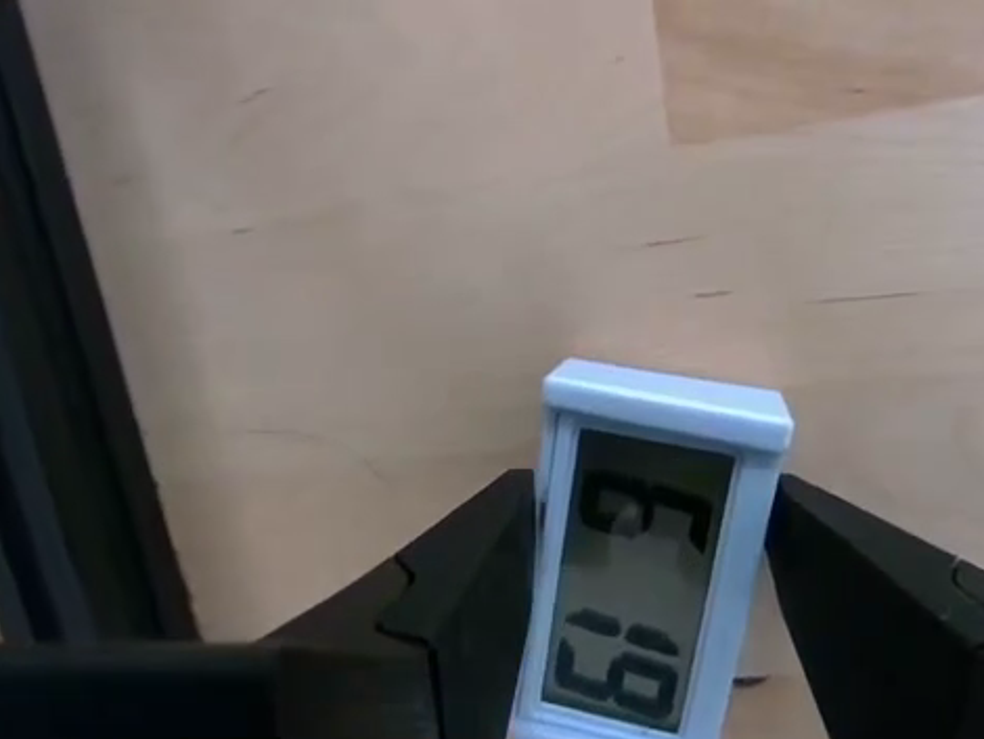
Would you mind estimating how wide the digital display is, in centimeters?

About 2.1cm.

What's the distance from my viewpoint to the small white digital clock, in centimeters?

Looks like 9.1cm.

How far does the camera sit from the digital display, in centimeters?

The depth is 9.4cm.

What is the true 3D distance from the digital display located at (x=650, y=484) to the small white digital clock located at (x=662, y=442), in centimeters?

Around 0.7cm.

